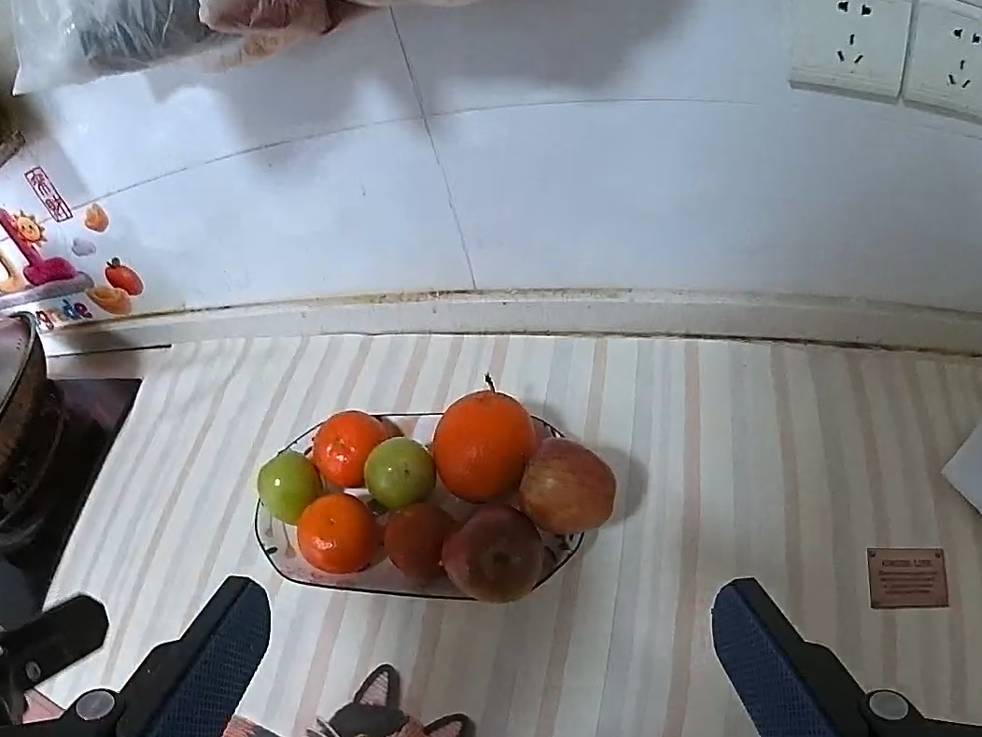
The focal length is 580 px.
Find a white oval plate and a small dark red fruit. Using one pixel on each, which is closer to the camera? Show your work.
White oval plate: at (275, 546), depth ≈ 45.2 cm
Small dark red fruit: at (415, 540), depth ≈ 39.4 cm
Comparison: 39.4 < 45.2
Closer: small dark red fruit
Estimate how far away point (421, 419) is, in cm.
49.5
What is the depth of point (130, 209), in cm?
51.0
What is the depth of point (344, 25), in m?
0.33
